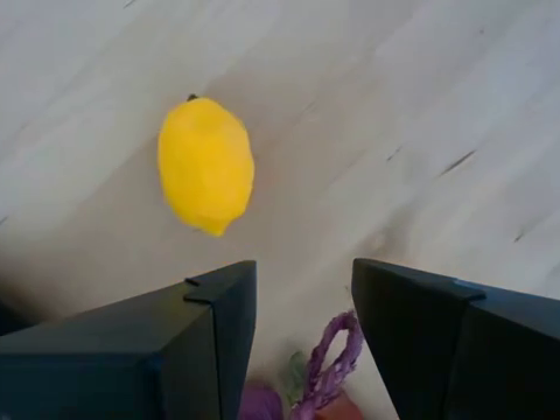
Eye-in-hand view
Confirm or deny: the yellow fruit @ column 205, row 158 is wider than 4 inches. Reply YES or NO.
NO
How long is the yellow fruit @ column 205, row 158 in reality?
At its longest, the yellow fruit @ column 205, row 158 measures roughly 2.6 inches.
What's the range from the camera to the yellow fruit @ column 205, row 158?
The picture puts the yellow fruit @ column 205, row 158 at a depth of 7.0 inches.
